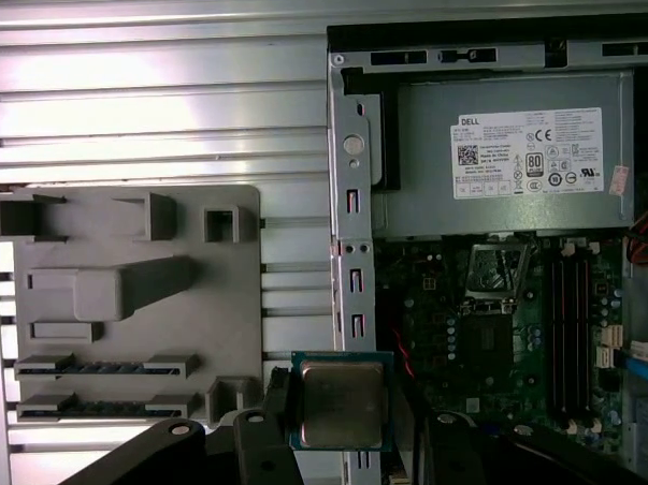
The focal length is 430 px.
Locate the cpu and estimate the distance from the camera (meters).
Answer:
[342, 401], 0.151 meters

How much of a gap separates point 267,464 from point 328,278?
28.8 centimetres

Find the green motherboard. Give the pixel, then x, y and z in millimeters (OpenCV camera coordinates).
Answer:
[425,310], at (86, 58, 361)

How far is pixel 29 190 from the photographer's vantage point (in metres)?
0.365

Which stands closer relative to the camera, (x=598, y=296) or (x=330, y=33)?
(x=330, y=33)

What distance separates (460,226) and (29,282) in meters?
0.357

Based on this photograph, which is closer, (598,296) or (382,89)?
(382,89)

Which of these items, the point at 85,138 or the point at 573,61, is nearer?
the point at 573,61

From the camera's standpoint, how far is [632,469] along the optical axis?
370 mm

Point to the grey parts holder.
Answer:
[134, 310]

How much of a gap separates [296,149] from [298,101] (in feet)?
0.137

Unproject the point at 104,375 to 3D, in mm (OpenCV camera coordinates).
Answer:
(-185, 112, 354)

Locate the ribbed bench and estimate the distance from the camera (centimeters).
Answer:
(145, 96), 37.5 centimeters

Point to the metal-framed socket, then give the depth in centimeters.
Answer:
(498, 269), 34.9 centimeters

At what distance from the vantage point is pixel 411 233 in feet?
0.716

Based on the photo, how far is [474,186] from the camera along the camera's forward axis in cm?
21.8

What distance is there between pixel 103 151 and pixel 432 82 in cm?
29.7

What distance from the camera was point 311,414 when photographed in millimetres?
152

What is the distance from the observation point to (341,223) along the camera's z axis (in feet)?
0.667

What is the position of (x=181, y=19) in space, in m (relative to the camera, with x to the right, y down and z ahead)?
(-0.124, -0.194, 0.372)

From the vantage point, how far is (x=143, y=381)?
37.5 centimetres

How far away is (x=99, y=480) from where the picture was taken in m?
0.080
